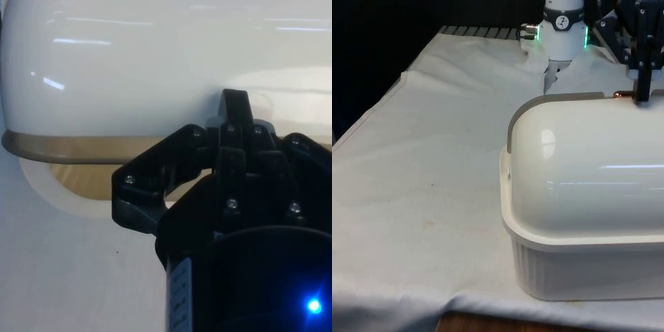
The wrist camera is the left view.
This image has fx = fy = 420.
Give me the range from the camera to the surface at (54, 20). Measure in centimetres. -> 26.8 centimetres
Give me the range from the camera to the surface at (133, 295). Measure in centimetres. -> 62.7 centimetres
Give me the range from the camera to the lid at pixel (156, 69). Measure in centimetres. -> 26.8 centimetres
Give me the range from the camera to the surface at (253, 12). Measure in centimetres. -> 26.6 centimetres
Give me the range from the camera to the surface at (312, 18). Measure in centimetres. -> 27.0 centimetres
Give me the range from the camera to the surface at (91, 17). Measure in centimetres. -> 26.6 centimetres
